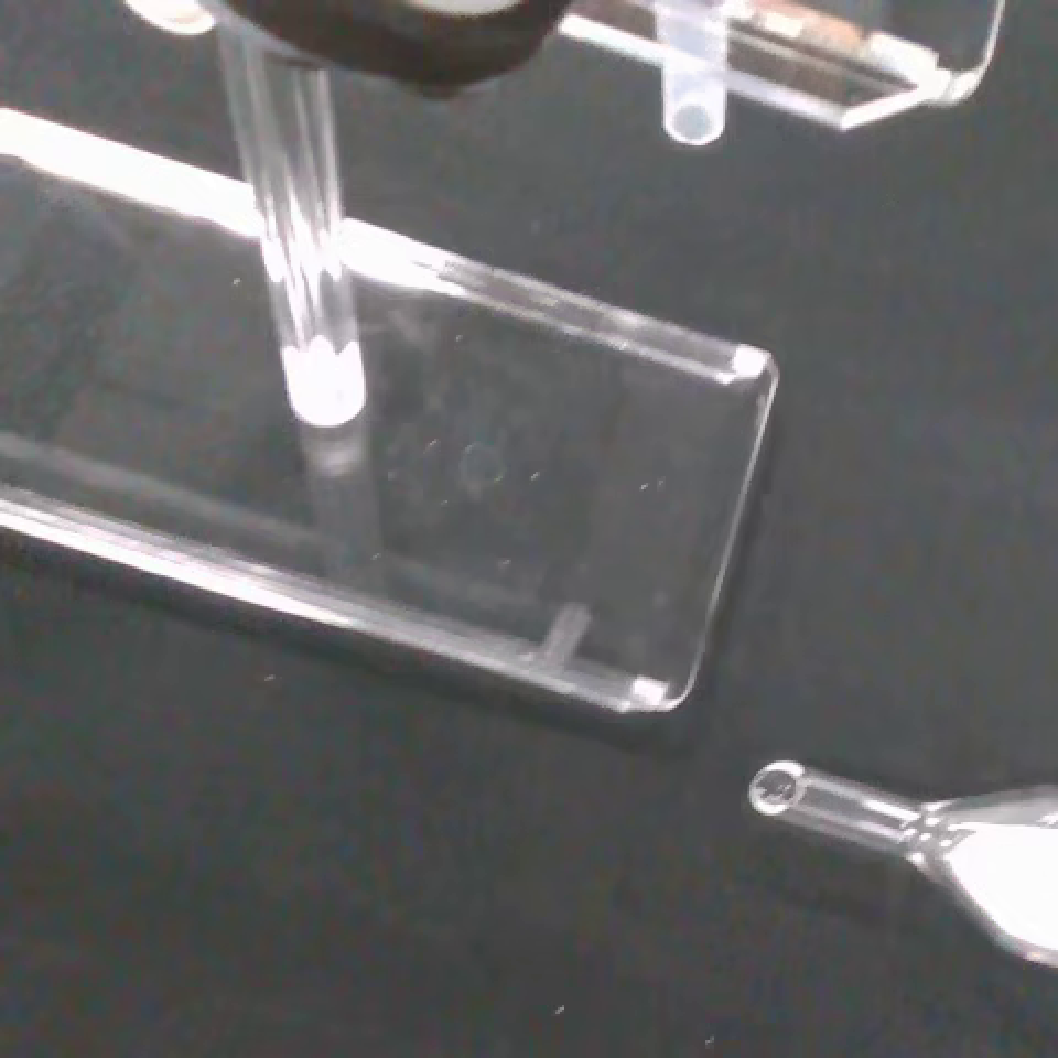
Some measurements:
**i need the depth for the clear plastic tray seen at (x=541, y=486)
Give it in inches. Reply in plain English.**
The range from the camera to the clear plastic tray seen at (x=541, y=486) is 12.5 inches.

